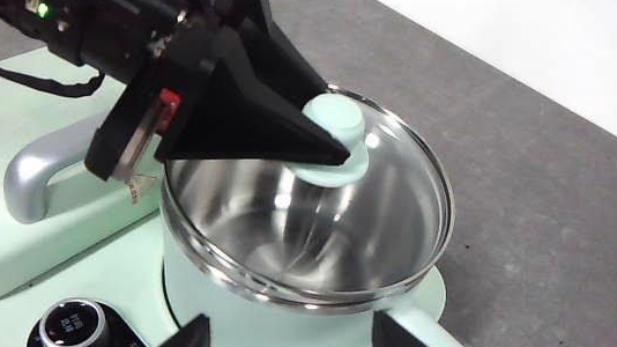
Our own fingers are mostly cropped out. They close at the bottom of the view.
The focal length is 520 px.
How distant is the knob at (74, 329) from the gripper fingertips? About 19.5cm from the knob at (74, 329).
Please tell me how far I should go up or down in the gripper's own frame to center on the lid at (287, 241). It's 6.7cm down in the gripper's frame.
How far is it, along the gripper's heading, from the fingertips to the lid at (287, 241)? Around 19.1cm forward.
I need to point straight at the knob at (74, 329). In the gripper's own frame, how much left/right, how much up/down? The gripper should go 11.5cm left and 8.9cm down.
